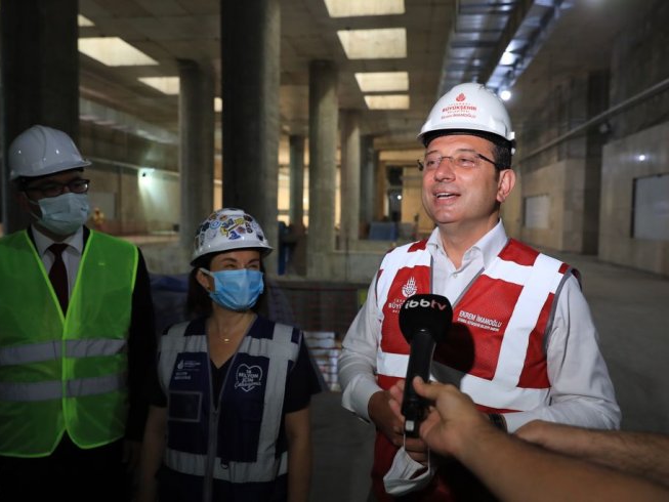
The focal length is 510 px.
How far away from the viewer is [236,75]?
32.6 ft

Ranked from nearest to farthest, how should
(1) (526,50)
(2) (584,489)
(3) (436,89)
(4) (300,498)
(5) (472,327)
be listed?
1. (2) (584,489)
2. (5) (472,327)
3. (4) (300,498)
4. (1) (526,50)
5. (3) (436,89)

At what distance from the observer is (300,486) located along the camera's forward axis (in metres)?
2.19

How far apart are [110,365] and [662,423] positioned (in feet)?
16.0

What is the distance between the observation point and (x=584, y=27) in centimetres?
1581

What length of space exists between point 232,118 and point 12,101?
150 inches

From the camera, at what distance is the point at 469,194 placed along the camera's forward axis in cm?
193

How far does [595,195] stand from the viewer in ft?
69.9

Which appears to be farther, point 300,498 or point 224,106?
point 224,106

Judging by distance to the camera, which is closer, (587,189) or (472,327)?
(472,327)

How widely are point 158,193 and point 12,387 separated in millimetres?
37721

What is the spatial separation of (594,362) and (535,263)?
373 millimetres

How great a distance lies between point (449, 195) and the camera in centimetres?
195

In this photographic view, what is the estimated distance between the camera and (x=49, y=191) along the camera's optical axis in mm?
2622

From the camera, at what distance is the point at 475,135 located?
1958 millimetres

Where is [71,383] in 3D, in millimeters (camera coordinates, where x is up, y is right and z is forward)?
(-611, -1213, 2330)

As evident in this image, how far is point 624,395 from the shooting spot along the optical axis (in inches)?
214

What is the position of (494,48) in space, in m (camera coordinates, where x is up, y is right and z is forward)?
(5.70, 4.49, 14.50)

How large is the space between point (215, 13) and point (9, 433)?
1445 centimetres

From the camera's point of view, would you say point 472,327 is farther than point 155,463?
No

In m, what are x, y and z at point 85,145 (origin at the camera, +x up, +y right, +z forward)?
(5.89, -13.97, 28.40)

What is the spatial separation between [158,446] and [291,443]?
600mm

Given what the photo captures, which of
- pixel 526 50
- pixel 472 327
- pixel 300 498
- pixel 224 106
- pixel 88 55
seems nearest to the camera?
pixel 472 327
